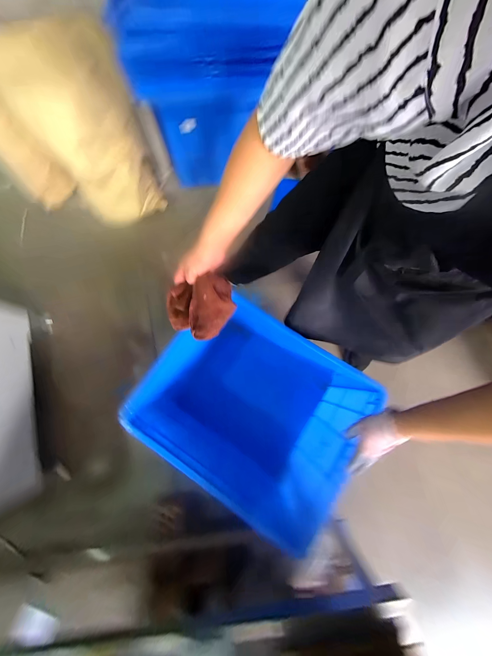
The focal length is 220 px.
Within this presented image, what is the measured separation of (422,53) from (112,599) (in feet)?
4.177

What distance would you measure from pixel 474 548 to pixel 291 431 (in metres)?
0.622

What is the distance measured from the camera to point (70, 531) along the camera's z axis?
0.943 m

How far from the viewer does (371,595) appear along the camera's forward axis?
0.517 m

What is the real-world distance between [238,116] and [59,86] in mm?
625

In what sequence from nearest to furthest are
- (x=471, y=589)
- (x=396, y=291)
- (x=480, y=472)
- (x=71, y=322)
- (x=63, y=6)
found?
1. (x=396, y=291)
2. (x=471, y=589)
3. (x=63, y=6)
4. (x=480, y=472)
5. (x=71, y=322)

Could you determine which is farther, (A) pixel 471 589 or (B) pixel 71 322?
(B) pixel 71 322

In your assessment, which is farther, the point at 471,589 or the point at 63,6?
the point at 63,6

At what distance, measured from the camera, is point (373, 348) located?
2.109 ft

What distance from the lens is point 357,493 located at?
2.467ft

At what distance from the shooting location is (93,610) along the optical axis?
68.4cm

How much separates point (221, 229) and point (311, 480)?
809 mm

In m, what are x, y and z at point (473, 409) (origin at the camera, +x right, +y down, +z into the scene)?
(0.329, 0.117, 0.315)

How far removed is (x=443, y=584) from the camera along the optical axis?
56.7cm

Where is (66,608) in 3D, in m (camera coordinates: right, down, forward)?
(-0.602, 0.937, 0.731)

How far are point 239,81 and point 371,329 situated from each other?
0.887m

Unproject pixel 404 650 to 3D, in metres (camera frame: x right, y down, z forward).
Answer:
(0.329, 0.669, 0.452)

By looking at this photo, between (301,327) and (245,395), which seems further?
(245,395)

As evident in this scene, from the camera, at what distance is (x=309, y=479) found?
73.8cm

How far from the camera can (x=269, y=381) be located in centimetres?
113.8

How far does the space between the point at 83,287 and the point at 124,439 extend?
80.3 cm

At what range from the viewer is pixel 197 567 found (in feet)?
2.415

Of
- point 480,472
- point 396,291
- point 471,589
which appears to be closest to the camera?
point 396,291
